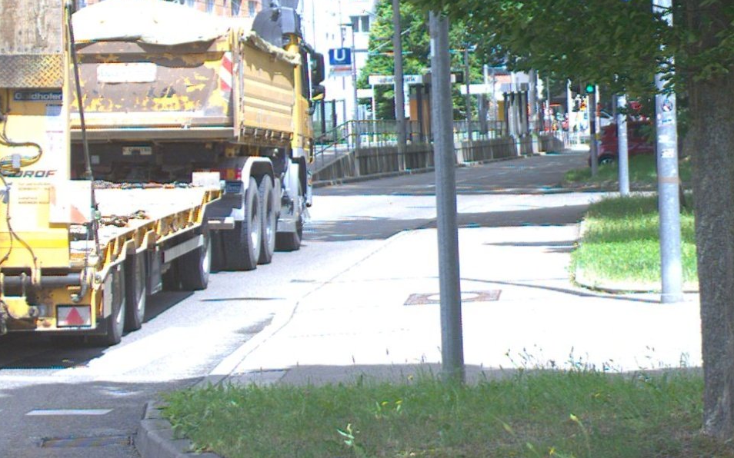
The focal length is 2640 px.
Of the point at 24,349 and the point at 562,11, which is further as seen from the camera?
the point at 24,349

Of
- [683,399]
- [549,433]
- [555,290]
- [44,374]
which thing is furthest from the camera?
[555,290]

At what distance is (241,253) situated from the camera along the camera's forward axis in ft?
97.5

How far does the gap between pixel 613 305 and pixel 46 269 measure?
532 cm

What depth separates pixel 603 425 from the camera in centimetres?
1235

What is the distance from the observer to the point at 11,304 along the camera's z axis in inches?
696

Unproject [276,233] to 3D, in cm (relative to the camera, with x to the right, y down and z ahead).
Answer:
(-104, 5, 3029)

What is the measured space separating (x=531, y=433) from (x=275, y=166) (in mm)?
19528

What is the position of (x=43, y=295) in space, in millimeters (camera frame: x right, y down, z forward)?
(-2179, 445, 17757)

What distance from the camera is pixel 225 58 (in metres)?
28.7

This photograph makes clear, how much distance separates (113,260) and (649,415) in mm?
6211

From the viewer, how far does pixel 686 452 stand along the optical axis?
10727 mm

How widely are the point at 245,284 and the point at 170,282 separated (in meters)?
5.71

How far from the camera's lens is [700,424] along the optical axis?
477 inches

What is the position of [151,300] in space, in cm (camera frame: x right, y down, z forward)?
(-172, 56, 2103)

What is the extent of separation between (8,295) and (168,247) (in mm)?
3883

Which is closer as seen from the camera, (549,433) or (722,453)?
(722,453)

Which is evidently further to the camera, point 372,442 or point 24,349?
point 24,349

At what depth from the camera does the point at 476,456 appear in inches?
449

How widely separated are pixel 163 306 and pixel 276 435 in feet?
29.2

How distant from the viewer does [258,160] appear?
1167 inches

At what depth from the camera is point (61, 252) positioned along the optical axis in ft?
57.9

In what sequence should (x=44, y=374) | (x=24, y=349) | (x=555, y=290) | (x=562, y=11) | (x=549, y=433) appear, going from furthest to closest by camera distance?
(x=555, y=290) > (x=24, y=349) > (x=44, y=374) > (x=549, y=433) > (x=562, y=11)
